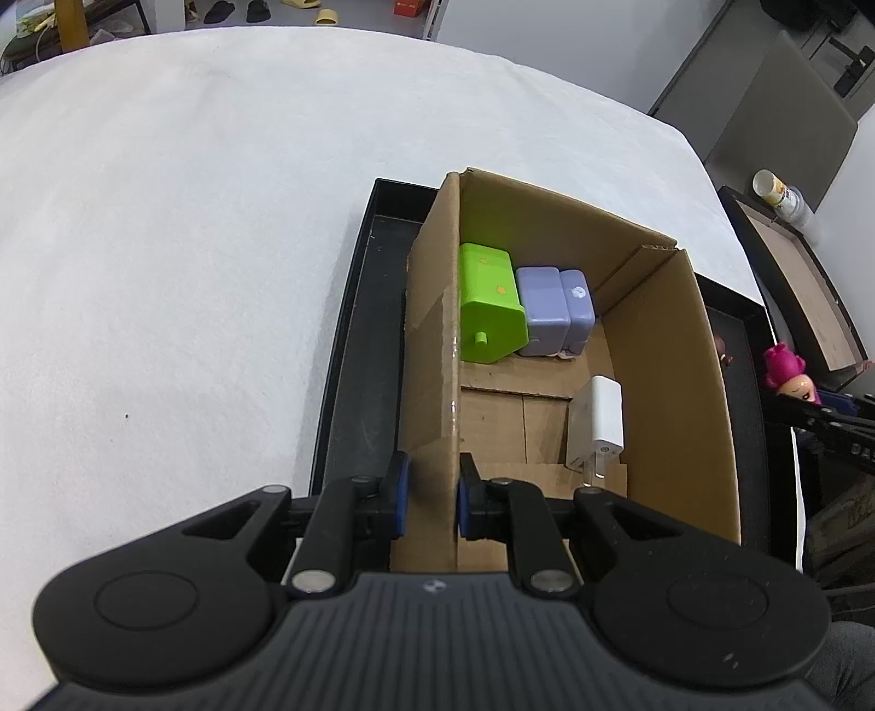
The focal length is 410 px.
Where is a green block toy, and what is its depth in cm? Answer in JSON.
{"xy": [490, 309], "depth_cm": 20.8}
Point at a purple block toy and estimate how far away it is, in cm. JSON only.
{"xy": [539, 285], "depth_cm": 23.7}
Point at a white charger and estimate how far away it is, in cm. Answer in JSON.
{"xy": [596, 408], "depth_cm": 21.8}
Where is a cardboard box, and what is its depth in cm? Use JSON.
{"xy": [506, 411], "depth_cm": 24.5}
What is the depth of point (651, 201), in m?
0.41
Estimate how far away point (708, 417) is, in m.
0.18
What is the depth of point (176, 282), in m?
0.23
